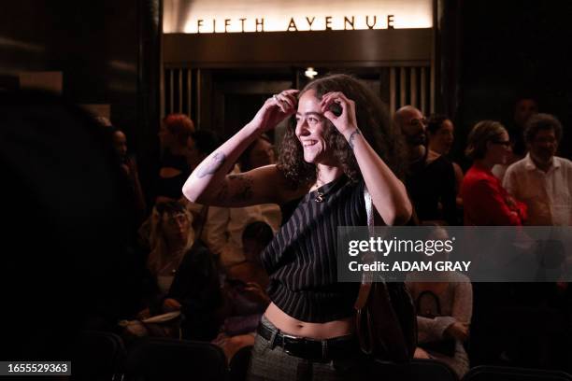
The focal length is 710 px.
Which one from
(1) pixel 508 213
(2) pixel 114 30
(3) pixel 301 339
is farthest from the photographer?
(2) pixel 114 30

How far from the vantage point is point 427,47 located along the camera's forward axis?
18.8 feet

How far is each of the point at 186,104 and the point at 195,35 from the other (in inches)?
23.5

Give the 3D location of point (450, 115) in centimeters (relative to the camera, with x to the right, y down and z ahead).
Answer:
(118, -54, 510)

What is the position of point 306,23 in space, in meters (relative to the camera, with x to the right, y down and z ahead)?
(0.17, -1.41, 6.00)

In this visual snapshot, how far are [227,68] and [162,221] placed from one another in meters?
2.74

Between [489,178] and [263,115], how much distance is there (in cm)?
195

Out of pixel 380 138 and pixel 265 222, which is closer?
pixel 380 138

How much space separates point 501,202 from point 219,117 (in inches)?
139

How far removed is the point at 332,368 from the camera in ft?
4.95

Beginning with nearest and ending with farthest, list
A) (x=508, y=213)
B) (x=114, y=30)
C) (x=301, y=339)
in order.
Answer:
1. (x=301, y=339)
2. (x=508, y=213)
3. (x=114, y=30)

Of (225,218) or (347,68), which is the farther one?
(347,68)

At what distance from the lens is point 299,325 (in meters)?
1.53

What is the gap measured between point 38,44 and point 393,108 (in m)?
2.85

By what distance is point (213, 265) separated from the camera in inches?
132

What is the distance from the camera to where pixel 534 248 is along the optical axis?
10.8ft

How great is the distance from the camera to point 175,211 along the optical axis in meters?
3.62

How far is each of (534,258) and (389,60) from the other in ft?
9.52

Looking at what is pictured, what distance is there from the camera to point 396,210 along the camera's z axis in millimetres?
1490

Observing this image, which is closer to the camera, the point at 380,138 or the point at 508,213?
the point at 380,138

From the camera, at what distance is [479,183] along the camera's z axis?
3312mm

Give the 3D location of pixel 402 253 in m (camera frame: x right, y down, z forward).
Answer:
(0.41, 0.22, 2.53)

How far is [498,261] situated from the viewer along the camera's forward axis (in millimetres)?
3256
